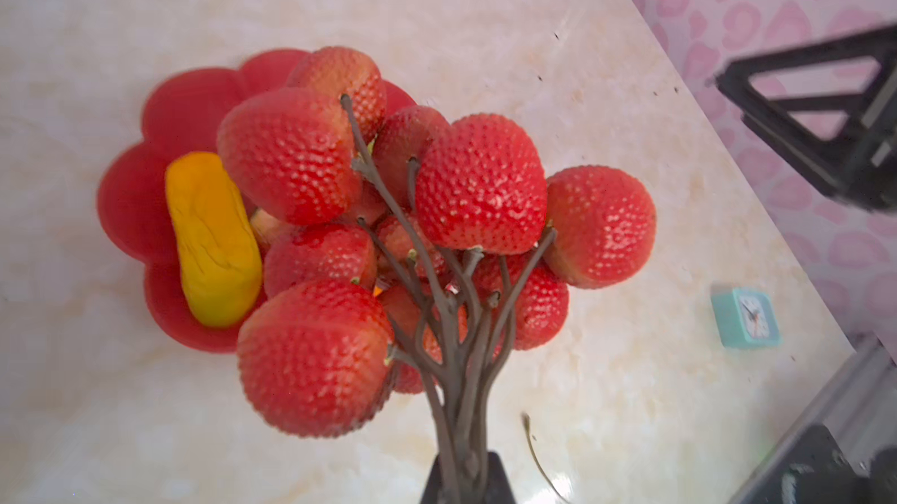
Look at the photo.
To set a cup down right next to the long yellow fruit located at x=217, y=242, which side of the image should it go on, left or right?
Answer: Left.
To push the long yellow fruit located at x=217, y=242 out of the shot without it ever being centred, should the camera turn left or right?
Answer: Right.
